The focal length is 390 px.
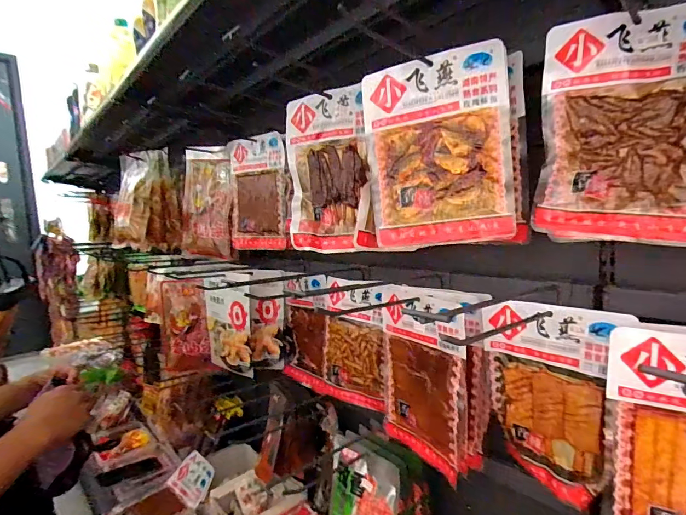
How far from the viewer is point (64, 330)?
2.244 m

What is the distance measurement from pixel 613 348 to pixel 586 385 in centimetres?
9.1

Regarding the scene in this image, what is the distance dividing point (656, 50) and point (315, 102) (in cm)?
40.2

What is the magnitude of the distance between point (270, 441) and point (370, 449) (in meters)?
0.296

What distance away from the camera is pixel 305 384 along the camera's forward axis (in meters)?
0.883

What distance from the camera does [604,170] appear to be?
380 mm

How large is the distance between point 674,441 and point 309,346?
67.1cm

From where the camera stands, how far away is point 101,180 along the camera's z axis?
6.566 ft

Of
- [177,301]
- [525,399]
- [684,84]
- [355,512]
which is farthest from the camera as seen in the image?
[177,301]

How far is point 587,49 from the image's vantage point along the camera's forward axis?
0.381 metres

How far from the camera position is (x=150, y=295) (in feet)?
4.852

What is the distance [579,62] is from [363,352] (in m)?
0.542

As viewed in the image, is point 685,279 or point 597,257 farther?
point 597,257

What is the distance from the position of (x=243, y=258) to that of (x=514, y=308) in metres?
0.657

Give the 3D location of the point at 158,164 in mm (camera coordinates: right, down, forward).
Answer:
(-479, -243, 1000)

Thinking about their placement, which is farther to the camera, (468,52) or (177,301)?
(177,301)

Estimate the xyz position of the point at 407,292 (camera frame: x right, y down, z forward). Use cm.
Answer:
(9.9, 5.5, 59.8)

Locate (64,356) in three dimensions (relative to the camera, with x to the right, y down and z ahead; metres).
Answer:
(-1.485, 0.526, 2.055)

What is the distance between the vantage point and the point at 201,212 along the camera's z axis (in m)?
0.966

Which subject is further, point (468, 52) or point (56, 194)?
point (56, 194)

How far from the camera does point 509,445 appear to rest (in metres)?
0.536

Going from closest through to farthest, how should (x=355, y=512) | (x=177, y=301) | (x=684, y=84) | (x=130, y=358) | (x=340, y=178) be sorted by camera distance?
(x=684, y=84) < (x=340, y=178) < (x=355, y=512) < (x=177, y=301) < (x=130, y=358)

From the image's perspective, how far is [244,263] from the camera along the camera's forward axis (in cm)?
96.0
